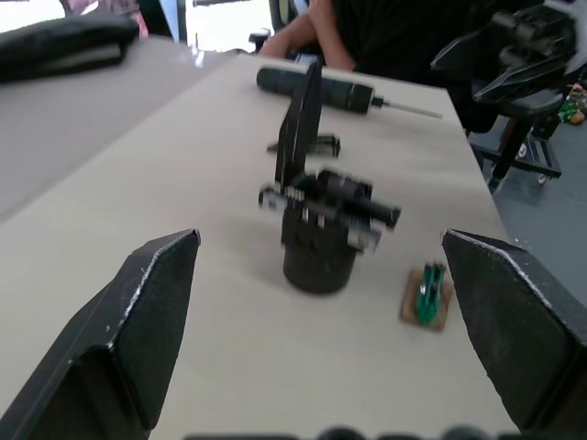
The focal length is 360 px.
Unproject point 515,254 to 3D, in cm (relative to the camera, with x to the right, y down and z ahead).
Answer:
(4.6, 0.7, 7.5)

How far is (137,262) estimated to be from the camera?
7.4cm

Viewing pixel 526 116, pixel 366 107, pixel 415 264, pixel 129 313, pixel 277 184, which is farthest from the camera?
pixel 526 116

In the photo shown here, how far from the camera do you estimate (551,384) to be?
6.2 cm

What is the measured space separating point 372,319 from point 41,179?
29.2 cm

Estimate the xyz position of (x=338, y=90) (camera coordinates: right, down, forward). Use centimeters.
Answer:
(6.2, -17.6, 49.7)

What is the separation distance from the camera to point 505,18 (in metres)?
0.314

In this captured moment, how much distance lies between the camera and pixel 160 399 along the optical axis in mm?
73

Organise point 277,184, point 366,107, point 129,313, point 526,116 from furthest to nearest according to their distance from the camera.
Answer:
point 526,116
point 366,107
point 277,184
point 129,313

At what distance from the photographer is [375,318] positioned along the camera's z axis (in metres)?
0.230

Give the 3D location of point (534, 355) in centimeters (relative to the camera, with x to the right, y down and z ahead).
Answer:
(4.4, 2.5, 6.5)

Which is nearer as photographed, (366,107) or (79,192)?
(79,192)

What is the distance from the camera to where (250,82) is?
22.06 inches

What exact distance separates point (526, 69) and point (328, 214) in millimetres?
238

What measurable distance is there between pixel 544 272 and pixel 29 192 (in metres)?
0.344

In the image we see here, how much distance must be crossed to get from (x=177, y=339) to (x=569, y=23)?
37.9 cm

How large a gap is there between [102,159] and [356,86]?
0.332 meters

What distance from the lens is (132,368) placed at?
6.2cm

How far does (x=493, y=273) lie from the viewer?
3.04 inches

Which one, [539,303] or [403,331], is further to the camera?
[403,331]

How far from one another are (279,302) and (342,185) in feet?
0.276

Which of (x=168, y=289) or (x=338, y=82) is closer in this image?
(x=168, y=289)

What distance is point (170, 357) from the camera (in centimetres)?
7.9
